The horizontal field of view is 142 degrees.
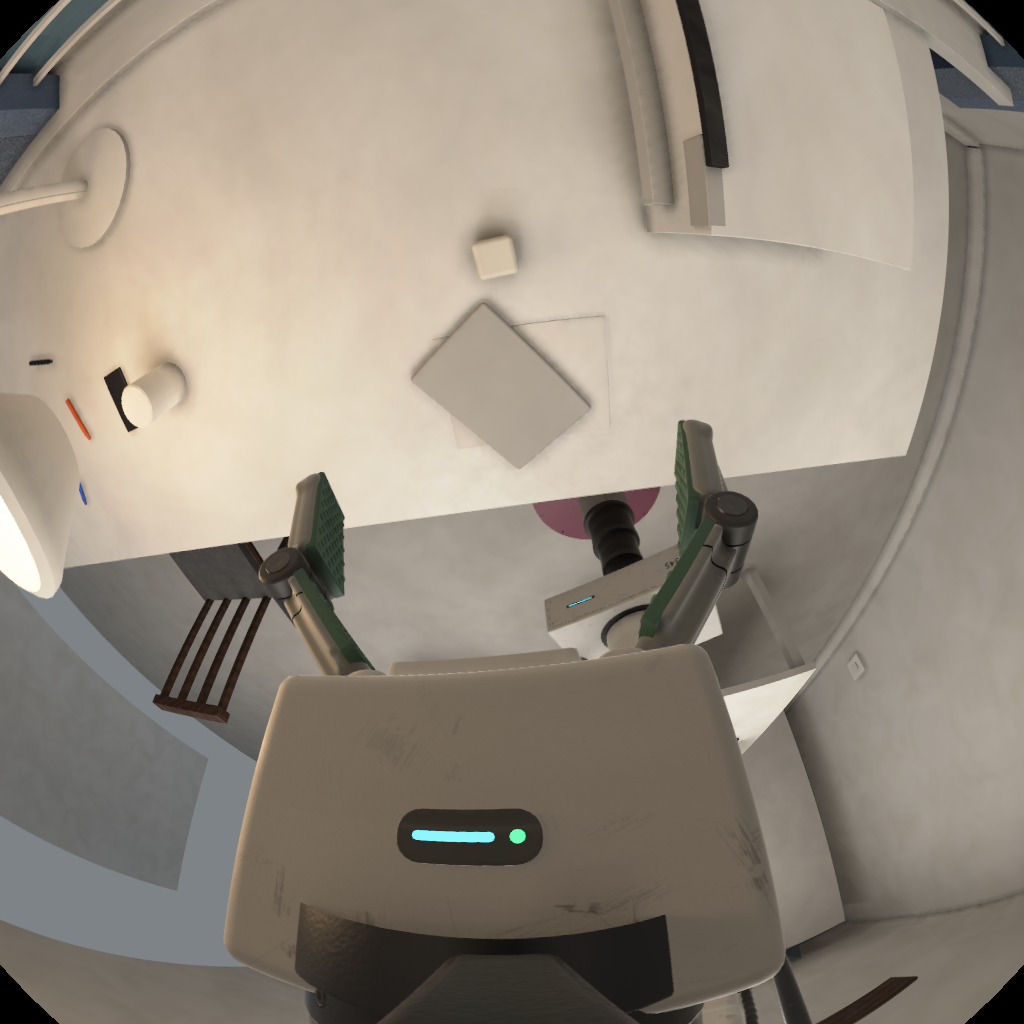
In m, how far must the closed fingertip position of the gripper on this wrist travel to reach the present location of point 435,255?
0.539

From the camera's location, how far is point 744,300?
56.8 cm

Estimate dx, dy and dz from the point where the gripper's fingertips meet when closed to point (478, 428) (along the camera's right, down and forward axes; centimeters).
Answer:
(-5.3, -12.8, 54.6)

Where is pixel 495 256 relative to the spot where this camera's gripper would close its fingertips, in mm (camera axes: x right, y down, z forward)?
(-18, -334, 333)

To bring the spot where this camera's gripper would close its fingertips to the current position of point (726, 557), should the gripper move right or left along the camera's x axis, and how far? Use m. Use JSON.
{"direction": "right", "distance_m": 0.061}

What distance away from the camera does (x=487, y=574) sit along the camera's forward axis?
2.034 metres

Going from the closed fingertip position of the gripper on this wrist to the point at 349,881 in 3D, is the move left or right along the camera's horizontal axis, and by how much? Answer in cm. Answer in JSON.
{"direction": "left", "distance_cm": 1.6}

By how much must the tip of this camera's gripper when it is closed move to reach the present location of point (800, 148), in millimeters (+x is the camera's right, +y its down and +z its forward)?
(332, -395, 93)

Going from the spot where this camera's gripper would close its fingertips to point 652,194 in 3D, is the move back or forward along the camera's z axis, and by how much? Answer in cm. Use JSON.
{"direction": "forward", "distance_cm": 22.8}

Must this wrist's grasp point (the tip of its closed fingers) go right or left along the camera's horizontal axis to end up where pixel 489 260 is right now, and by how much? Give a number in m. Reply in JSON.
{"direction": "left", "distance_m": 0.026}

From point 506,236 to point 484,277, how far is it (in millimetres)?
67

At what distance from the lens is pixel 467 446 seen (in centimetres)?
73.7

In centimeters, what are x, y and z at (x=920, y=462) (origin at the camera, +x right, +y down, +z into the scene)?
(254.1, -30.8, 164.8)

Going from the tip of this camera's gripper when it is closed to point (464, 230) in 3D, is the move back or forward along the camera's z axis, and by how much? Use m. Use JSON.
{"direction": "forward", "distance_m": 0.353}

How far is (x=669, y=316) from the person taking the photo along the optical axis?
0.595 meters

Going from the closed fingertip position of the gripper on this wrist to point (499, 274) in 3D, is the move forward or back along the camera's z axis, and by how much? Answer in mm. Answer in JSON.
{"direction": "forward", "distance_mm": 351}

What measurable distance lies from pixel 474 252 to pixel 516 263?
0.060 m

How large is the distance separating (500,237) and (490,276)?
59mm

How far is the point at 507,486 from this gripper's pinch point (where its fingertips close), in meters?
0.641

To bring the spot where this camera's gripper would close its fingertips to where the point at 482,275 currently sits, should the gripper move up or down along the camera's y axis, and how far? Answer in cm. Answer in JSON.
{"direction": "up", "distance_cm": 31.2}
